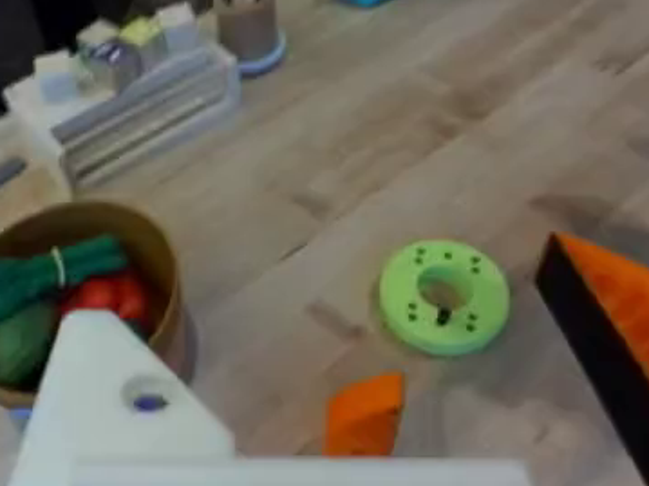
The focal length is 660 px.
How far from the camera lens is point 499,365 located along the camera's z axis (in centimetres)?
46.3

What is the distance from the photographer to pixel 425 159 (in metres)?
0.582

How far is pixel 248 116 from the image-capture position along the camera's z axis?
2.010ft

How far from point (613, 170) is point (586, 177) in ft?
0.079

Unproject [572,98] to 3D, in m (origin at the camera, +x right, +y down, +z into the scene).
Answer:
(0.222, -0.132, 0.634)

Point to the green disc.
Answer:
(447,295)

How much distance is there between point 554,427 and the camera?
1.433ft

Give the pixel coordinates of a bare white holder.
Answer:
[111,414]

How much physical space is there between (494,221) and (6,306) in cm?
36.7

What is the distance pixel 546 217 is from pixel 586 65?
0.204m

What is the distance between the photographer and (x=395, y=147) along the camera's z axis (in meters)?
0.592

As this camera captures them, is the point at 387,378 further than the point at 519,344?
No

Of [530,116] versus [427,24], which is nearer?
[530,116]

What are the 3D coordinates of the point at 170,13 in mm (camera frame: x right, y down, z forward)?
(-138, -207, 575)

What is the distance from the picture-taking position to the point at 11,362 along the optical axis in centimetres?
36.1

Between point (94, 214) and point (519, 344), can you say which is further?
point (519, 344)

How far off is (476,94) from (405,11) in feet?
0.483

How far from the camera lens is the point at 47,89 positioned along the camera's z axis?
0.528m

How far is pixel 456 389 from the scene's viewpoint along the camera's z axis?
450mm
